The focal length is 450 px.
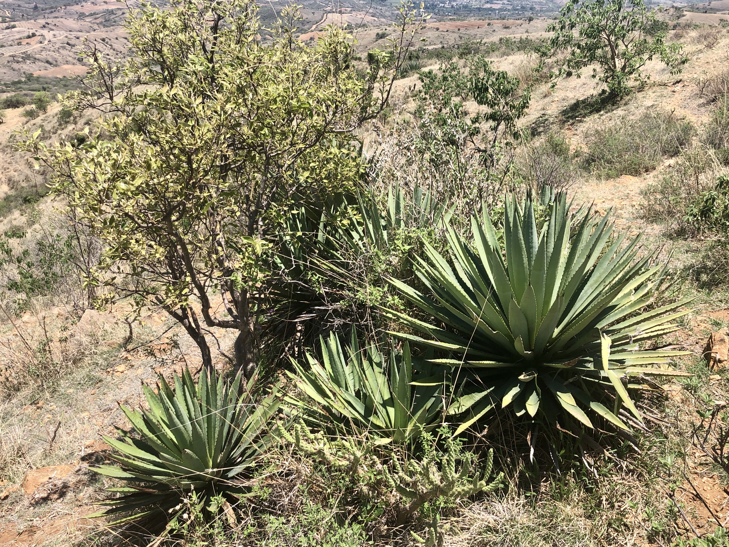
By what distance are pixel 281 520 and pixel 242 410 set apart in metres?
1.03

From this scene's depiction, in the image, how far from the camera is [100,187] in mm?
2609

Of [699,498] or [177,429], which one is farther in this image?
[177,429]

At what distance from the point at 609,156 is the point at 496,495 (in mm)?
7039

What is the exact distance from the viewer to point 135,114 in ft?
11.3

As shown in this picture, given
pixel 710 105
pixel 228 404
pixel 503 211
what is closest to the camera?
pixel 228 404

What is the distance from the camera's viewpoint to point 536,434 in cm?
264

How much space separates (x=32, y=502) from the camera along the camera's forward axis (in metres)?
3.83

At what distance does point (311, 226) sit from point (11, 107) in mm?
45692

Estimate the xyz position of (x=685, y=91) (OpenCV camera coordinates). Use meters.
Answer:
(6.88, -3.90, 9.62)

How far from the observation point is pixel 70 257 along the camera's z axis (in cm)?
781

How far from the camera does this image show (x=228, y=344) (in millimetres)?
5836

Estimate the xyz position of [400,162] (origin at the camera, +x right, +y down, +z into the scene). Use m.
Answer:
(0.39, -1.17, 4.76)

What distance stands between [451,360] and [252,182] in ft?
7.00

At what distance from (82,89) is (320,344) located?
3.04m

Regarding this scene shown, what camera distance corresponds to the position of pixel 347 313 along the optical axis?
12.5 ft

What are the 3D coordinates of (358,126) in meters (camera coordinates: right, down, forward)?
(-0.06, -1.34, 4.09)

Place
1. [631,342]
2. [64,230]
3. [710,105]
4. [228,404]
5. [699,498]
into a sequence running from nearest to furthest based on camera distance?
[699,498] < [631,342] < [228,404] < [710,105] < [64,230]

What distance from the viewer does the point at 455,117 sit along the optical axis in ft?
18.2

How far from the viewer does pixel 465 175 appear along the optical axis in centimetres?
423

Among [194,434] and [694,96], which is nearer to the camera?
[194,434]

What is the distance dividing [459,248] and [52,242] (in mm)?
9692
